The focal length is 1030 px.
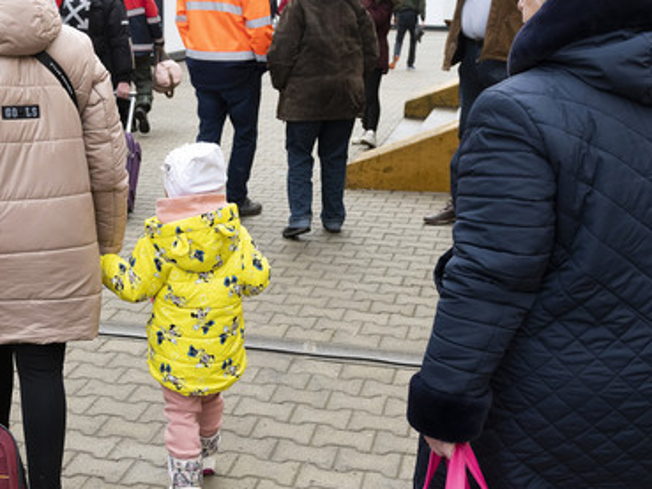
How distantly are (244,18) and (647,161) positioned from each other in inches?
204

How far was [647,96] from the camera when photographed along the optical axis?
190 cm

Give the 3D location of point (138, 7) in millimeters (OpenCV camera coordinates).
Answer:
(-1908, -2415, 10351)

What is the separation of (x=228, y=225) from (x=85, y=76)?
0.64m

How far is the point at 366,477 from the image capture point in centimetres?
367

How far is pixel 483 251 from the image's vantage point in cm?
190

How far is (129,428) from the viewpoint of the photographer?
4010 millimetres

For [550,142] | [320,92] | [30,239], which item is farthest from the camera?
[320,92]

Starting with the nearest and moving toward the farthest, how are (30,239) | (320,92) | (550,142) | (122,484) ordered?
(550,142) → (30,239) → (122,484) → (320,92)

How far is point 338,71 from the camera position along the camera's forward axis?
6.68 metres

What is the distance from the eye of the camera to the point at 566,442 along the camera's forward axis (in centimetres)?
200

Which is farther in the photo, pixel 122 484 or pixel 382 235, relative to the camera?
pixel 382 235

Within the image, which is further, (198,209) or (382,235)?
(382,235)

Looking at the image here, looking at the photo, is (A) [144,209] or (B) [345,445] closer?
(B) [345,445]

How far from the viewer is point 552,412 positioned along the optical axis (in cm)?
199

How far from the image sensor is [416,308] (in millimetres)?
5594

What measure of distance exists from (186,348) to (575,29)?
1.71m

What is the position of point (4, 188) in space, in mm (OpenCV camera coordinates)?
(-860, -151, 2692)

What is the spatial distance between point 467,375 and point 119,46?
7061 mm

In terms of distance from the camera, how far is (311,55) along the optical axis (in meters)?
6.71

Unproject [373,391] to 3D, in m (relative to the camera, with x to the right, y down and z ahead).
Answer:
(0.20, 0.63, 4.44)

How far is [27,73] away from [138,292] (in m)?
0.77

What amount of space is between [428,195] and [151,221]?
5.66 meters
